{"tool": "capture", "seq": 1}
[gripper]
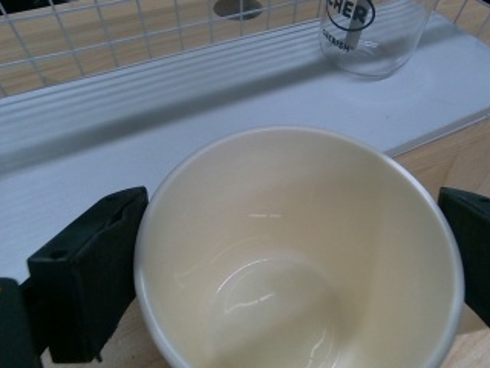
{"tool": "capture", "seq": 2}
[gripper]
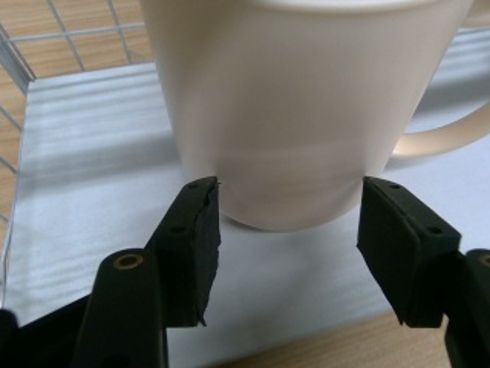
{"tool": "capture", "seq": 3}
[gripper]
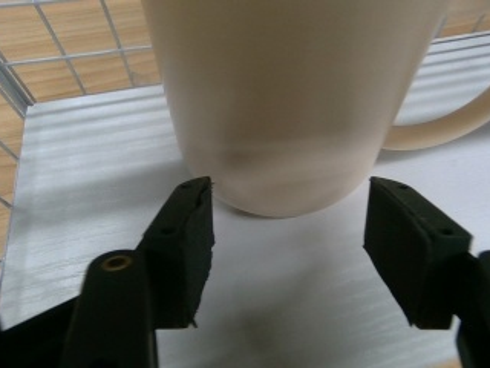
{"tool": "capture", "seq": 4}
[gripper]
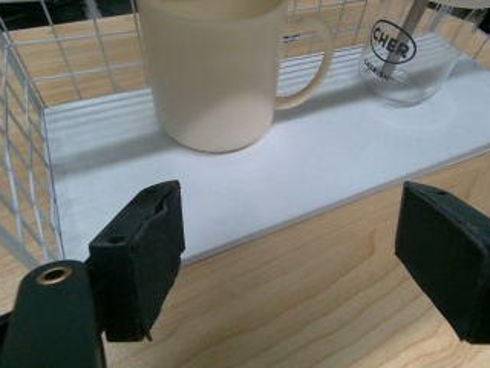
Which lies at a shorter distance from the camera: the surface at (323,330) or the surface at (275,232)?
the surface at (323,330)

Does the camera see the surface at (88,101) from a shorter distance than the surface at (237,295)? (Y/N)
N

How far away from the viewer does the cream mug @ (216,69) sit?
about 7.0 in

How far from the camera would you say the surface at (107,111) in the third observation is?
about 6.5 in

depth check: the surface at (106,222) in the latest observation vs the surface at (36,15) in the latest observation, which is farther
the surface at (36,15) in the latest observation

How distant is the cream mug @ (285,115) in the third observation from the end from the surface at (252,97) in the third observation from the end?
about 0.4 in

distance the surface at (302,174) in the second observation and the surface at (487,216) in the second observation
about 3.6 in

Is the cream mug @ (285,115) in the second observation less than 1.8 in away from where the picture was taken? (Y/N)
N

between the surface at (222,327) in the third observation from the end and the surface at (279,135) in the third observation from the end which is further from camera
the surface at (222,327) in the third observation from the end

